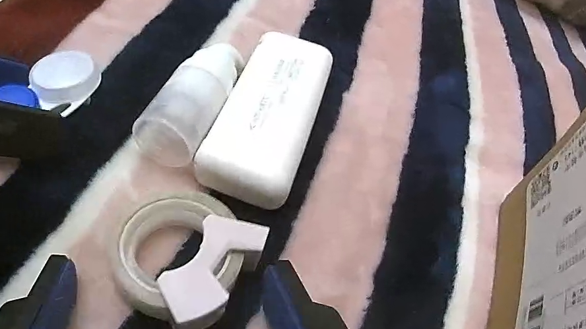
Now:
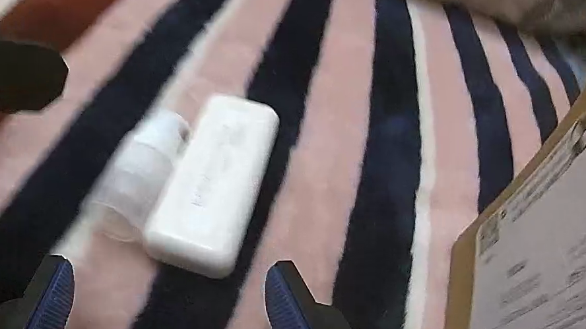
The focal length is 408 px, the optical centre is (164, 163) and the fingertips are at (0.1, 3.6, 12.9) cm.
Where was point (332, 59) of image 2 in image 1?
[383, 17]
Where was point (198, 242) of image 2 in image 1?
[253, 168]
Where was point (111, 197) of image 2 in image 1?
[166, 115]
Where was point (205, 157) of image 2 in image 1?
[261, 87]
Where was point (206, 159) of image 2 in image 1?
[262, 89]
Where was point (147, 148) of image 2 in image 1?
[202, 71]
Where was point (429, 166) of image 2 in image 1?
[477, 125]
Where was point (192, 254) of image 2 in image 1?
[246, 179]
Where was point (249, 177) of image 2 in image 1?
[304, 110]
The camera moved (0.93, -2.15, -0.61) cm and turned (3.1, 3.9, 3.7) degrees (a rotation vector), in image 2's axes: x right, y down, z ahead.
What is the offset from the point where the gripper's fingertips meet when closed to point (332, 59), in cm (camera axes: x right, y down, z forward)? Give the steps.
Same point in image 1: (383, 17)
Lens distortion: too large to triangulate
Depth ~ 22.7 cm
Right of the camera ~ 10.2 cm
Down from the camera ~ -6.3 cm
From the fingertips = (right, down, depth) - fingertips = (10.2, -6.3, 22.7) - (0.1, 3.6, 12.9) = (10.1, -9.9, 9.8) cm
Is that point where the fingertips would close? no
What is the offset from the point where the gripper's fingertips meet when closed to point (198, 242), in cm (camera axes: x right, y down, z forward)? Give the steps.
Same point in image 1: (253, 168)
Lens distortion: small
With the camera's turn undone = (253, 168) rotated by (-3.1, -3.9, -3.7) degrees = (225, 185)
Disparity in y = 185 - 242 = -57 px
Pixels from centre = 185 - 163 = 22 px
Depth = (focal length * move down - pixels from centre * move ahead) / disparity = (408 * (-2.15) - 22 * (-0.61)) / (-57) = (-877.2 - (-13.42)) / (-57) = -863.78 / (-57) = 15.2 cm
Right of the camera = (x - centre x) * depth / focal length = (198 - 164) * 15.2 / 408 = 1.3 cm
Down from the camera = (y - centre y) * depth / focal length = (242 - 163) * 15.2 / 408 = 2.9 cm
From the fingertips = (right, down, depth) - fingertips = (1.3, 2.9, 15.2) - (0.1, 3.6, 12.9) = (1.2, -0.7, 2.3) cm
Is that point where the fingertips would close? no
